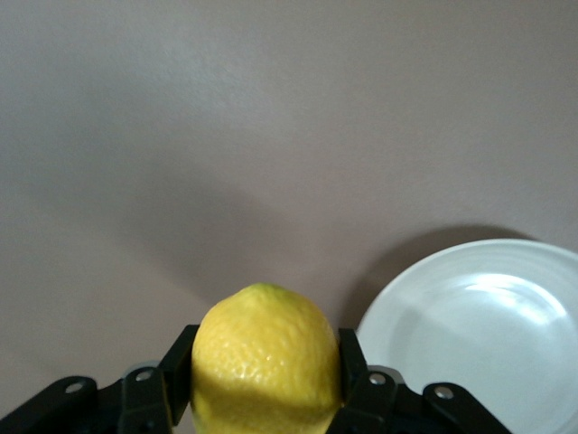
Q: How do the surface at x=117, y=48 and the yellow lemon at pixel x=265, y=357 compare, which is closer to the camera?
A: The yellow lemon at pixel x=265, y=357 is nearer the lens.
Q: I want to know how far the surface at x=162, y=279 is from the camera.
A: 11.6 inches, roughly.
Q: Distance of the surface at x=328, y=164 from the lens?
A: Looks like 10.3 inches.
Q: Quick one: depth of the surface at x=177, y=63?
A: The depth is 10.5 inches.
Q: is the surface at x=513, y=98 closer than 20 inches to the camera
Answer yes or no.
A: Yes
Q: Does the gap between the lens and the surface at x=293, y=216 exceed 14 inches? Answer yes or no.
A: No
